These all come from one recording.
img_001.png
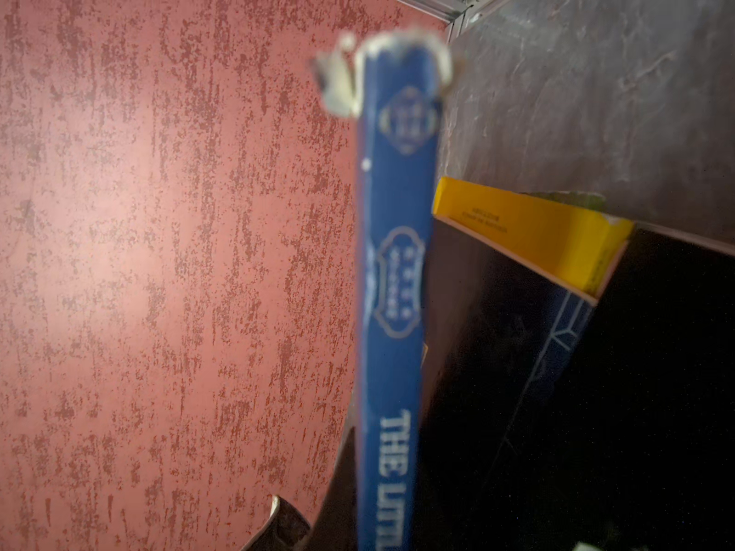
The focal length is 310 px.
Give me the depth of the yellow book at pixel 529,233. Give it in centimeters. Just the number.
14.6
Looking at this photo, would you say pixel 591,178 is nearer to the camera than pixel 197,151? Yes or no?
yes
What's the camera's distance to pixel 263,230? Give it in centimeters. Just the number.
45.7
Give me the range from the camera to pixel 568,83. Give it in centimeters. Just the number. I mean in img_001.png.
17.9
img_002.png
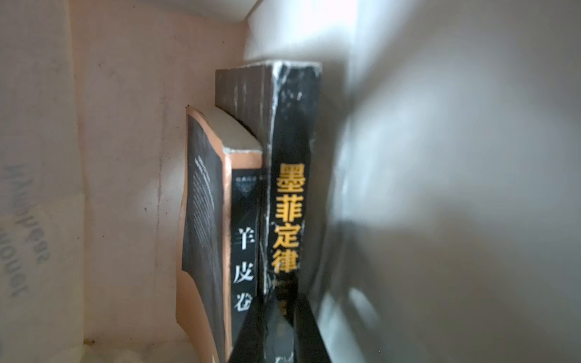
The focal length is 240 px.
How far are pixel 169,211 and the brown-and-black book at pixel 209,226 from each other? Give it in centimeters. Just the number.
13.9
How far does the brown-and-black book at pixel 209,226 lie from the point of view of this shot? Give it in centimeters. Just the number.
11.0
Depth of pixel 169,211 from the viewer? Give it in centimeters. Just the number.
22.4
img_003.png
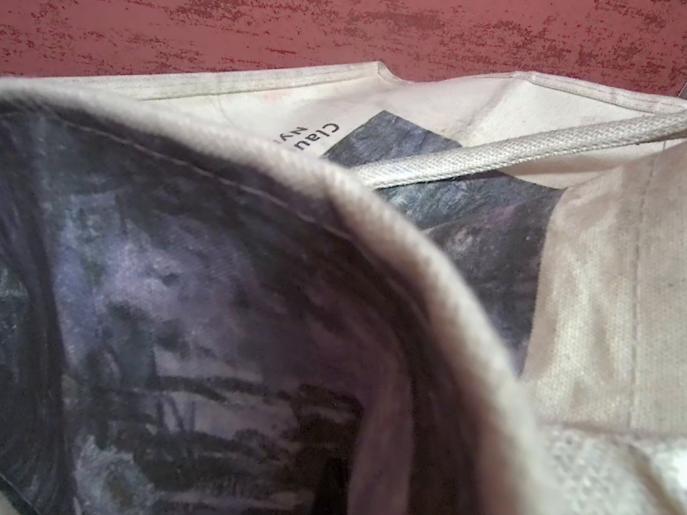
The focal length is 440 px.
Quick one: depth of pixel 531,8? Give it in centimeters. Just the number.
55.7
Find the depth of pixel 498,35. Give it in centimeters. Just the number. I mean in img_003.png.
57.2
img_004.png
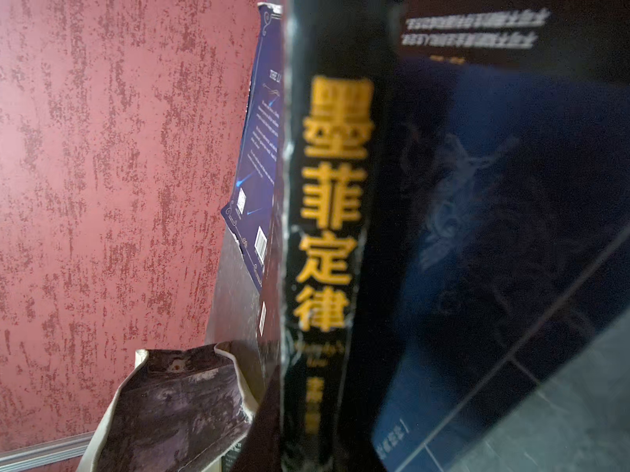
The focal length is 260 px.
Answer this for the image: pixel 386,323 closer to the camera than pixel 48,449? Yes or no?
yes
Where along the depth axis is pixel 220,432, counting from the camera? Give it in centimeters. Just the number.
25.6
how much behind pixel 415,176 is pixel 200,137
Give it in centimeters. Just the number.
38.5
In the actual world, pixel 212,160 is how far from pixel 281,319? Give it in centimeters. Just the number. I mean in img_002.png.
6.6
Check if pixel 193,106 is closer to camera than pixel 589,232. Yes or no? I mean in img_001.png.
no
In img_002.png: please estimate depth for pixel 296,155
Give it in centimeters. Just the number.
8.1
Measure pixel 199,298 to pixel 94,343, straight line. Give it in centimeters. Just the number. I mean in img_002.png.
19.8
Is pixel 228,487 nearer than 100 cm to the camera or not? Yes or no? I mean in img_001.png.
yes
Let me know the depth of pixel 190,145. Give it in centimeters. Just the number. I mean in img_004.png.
49.7
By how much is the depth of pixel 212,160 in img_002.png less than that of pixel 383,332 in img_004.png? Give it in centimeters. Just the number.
2.3
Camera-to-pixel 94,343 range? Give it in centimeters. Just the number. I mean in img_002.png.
23.9
